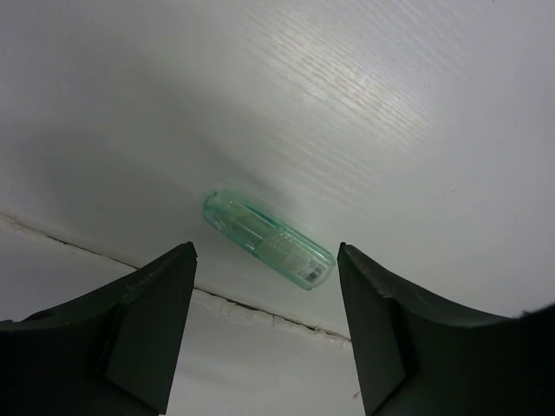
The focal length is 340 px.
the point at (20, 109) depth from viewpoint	0.149 meters
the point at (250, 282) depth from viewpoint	0.210 meters
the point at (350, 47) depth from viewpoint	0.162 meters
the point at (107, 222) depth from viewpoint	0.177 meters
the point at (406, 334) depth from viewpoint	0.069 meters
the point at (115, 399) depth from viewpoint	0.078 meters
